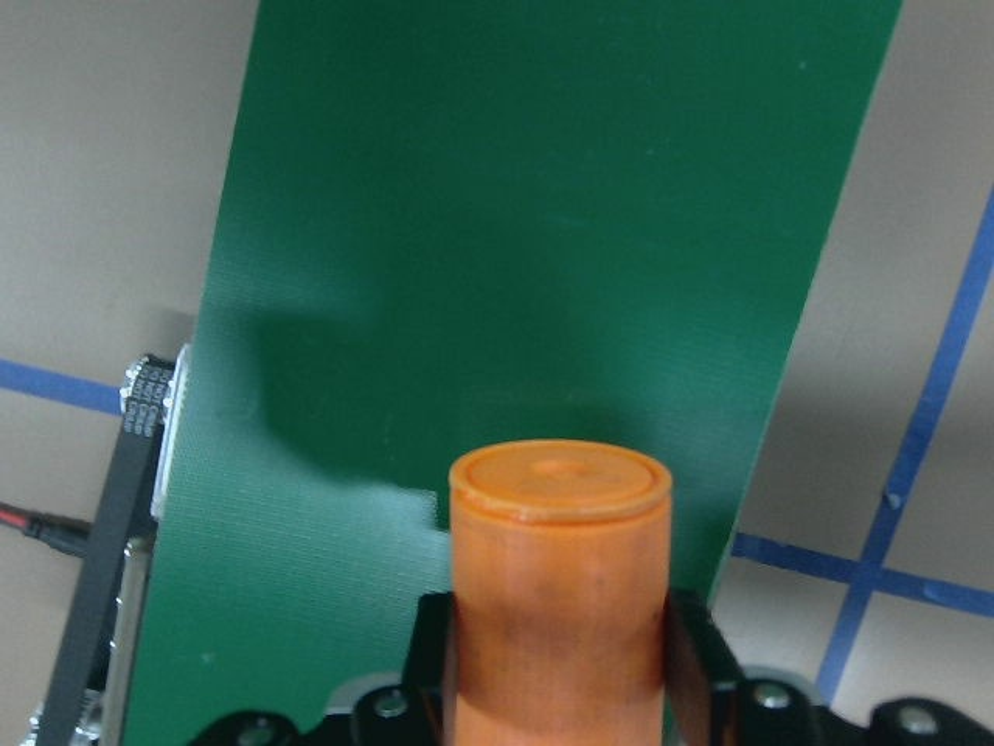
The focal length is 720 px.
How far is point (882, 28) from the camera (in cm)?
17.1
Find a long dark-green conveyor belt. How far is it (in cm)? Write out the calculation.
Pixel: (516, 218)
Endpoints: (202, 311), (766, 421)
Size in pixels = √((766 - 202)² + (421 - 311)²) = 575 px
Actual size ≈ 14.6 cm
Distance = focal length × actual size / size in pixels = 720 × 14.6 / 575 = 18.3 cm
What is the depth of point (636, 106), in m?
0.17
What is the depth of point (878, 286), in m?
0.26
